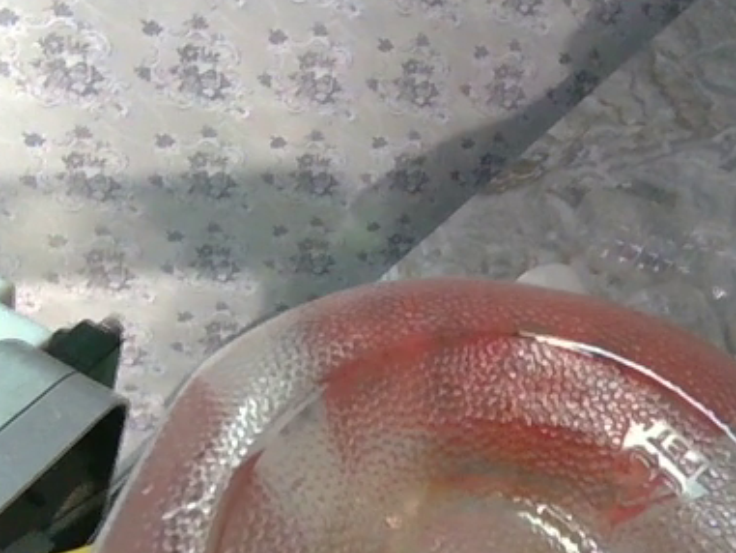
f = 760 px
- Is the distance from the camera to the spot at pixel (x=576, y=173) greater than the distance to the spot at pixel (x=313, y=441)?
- Yes
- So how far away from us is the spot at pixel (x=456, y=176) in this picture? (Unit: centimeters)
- 70.2 cm
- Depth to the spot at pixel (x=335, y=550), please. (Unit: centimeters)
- 6.5 cm
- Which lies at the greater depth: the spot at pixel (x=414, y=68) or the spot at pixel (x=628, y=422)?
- The spot at pixel (x=414, y=68)
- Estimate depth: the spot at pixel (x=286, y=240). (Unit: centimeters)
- 68.4 cm
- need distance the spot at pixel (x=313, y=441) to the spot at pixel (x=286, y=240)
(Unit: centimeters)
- 62.1 cm
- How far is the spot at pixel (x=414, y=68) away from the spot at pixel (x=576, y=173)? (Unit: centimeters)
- 15.9 cm
